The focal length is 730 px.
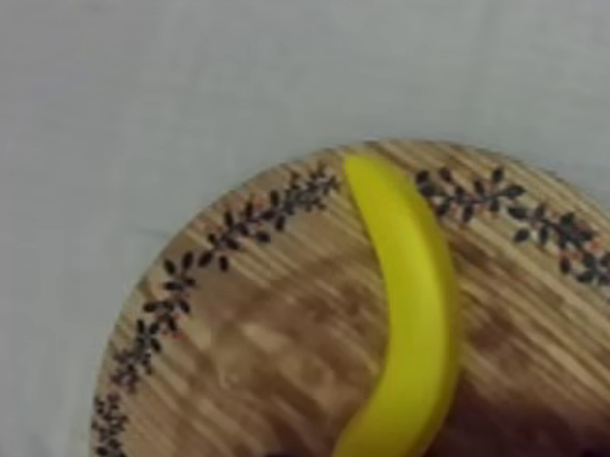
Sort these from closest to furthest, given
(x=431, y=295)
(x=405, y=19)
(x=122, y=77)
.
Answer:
(x=431, y=295) → (x=405, y=19) → (x=122, y=77)

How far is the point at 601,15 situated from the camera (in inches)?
13.21

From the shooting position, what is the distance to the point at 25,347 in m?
0.437

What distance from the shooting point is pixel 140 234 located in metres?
0.416

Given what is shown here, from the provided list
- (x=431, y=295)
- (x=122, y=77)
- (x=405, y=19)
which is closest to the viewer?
(x=431, y=295)

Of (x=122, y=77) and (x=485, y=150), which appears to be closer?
(x=485, y=150)

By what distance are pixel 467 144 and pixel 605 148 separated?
0.069m

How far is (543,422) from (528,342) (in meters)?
0.039

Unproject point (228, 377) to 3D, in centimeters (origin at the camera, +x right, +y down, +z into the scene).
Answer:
(-4.1, 7.8, 37.5)

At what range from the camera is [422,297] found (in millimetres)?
321

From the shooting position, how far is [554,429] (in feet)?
1.022

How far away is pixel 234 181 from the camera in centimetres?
39.8

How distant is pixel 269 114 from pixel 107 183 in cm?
11.2

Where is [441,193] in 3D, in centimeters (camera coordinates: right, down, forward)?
(6.5, -1.7, 34.4)

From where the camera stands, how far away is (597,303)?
31.2 cm

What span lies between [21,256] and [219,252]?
15.5 cm

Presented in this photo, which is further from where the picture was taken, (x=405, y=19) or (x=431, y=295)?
(x=405, y=19)

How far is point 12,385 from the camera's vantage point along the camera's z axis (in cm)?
43.8

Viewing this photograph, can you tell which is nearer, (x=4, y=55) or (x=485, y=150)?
(x=485, y=150)

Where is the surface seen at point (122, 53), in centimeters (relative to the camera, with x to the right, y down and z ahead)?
(-11.8, -11.1, 44.1)

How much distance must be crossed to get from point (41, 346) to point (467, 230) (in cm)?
27.3

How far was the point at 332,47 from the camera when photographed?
387 millimetres

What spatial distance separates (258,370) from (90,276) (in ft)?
0.419
